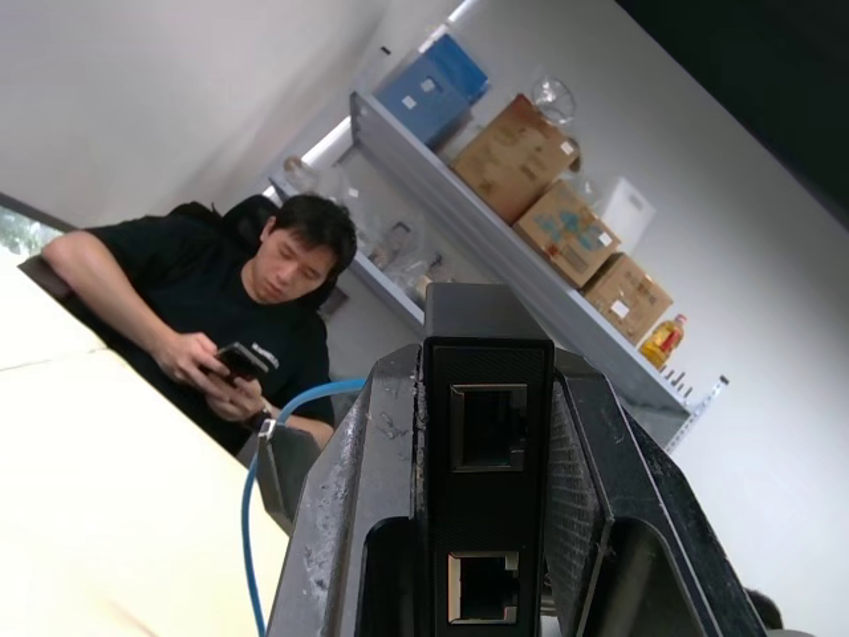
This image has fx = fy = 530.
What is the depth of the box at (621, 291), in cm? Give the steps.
True size ≈ 23.3 cm
Edge pixels: (600, 270), (653, 322)
Size in the image = √((653 - 600)² + (322 - 270)²) = 74 px
Depth = focal length × true size / size in the image = 530 × 23.3 / 74 = 166.9 cm
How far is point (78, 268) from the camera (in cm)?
81.6
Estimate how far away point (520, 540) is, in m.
0.082
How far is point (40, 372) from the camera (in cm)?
45.6
